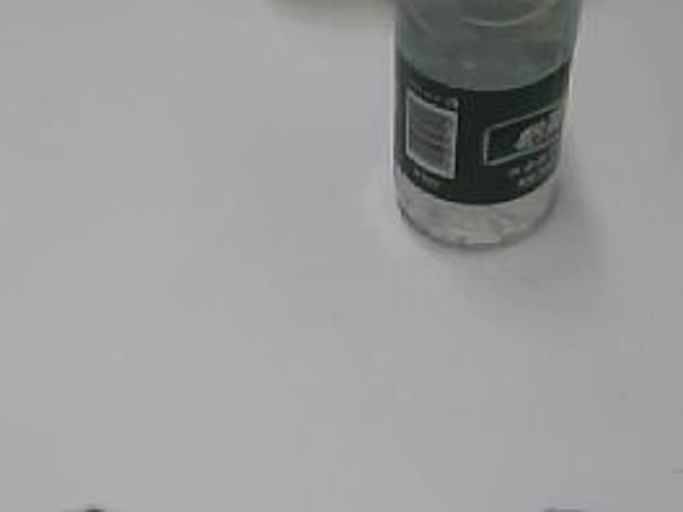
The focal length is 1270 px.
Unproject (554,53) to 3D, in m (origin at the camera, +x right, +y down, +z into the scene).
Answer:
(0.066, -0.063, 0.398)

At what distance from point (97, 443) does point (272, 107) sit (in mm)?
167

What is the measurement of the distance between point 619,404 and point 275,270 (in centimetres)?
12.8

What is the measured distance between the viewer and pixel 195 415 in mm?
414

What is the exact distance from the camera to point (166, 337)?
1.430ft

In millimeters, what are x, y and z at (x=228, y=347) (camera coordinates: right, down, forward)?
(-38, 31, 432)

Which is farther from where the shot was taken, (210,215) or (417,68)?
(210,215)

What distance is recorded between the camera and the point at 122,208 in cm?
47.7

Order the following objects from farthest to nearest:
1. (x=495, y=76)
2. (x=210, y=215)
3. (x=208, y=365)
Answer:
1. (x=210, y=215)
2. (x=208, y=365)
3. (x=495, y=76)

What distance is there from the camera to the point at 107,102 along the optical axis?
51.8 cm

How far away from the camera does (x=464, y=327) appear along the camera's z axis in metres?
0.434

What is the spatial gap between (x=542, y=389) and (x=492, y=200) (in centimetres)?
6.7

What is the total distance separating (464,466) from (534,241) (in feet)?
0.322

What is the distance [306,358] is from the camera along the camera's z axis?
428mm

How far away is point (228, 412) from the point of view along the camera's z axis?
41.4cm

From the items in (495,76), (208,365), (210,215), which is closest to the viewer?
(495,76)

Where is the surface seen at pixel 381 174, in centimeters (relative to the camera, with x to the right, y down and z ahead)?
(1.5, -3.1, 48.4)

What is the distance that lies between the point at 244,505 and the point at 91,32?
24.6cm

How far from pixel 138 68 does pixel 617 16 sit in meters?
0.201

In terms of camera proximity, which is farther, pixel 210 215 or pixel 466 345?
pixel 210 215

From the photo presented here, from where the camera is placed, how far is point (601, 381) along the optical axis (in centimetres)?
41.7

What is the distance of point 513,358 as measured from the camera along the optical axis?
42.5 cm

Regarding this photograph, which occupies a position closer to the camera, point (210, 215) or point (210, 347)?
point (210, 347)
